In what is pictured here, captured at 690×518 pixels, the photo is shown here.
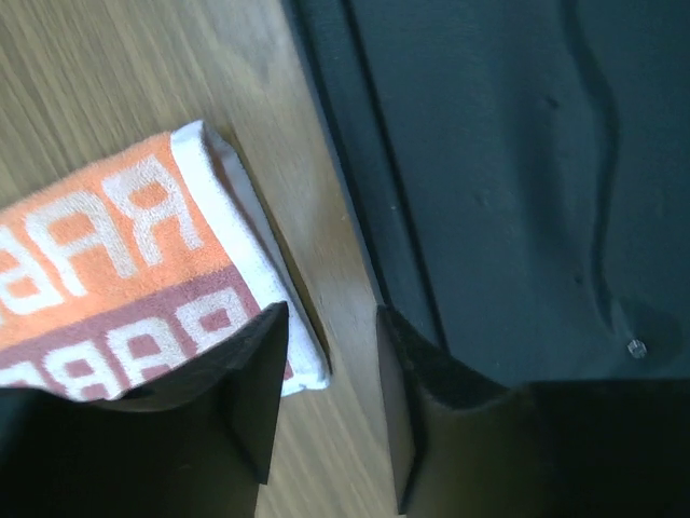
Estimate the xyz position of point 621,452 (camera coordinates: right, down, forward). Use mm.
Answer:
(20, 14, 31)

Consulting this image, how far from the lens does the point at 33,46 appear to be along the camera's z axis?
0.549 feet

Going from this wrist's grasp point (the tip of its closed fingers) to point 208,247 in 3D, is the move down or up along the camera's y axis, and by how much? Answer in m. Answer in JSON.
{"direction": "up", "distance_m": 0.023}

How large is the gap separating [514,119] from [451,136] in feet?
0.076

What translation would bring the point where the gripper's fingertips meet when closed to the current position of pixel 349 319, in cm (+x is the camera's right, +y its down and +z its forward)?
(0.7, 0.8, 4.1)

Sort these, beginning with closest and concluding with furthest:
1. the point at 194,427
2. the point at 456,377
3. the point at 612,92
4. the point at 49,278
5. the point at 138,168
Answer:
the point at 194,427, the point at 456,377, the point at 612,92, the point at 138,168, the point at 49,278

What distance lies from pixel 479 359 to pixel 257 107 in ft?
0.466

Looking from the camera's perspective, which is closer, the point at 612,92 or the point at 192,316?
the point at 612,92

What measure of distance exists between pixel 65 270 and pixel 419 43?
0.177 metres

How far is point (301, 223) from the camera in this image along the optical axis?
17.8 cm

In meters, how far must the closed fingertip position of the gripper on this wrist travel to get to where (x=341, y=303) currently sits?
0.039

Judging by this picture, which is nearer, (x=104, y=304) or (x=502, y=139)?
(x=502, y=139)

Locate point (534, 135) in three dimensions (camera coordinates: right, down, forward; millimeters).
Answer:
(68, -48, 154)

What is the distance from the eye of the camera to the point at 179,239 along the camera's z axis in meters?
0.175

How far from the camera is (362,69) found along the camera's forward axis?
0.508 feet

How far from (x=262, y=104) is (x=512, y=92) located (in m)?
0.093

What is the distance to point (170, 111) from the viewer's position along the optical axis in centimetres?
16.9

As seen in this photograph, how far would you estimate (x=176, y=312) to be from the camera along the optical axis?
19.0cm

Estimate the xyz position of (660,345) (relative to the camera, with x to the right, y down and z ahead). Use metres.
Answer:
(0.129, 0.033, 0.173)

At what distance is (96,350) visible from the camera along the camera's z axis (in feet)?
0.664

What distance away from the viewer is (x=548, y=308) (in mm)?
175

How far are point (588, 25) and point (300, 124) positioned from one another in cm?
10.5

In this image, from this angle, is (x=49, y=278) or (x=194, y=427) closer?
(x=194, y=427)

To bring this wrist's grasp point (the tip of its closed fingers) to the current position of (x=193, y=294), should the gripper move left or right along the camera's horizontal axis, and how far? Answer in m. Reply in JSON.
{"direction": "left", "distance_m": 0.062}

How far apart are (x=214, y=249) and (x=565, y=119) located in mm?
142

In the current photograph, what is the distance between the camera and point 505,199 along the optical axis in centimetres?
16.3

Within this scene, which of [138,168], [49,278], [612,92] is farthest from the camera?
[49,278]
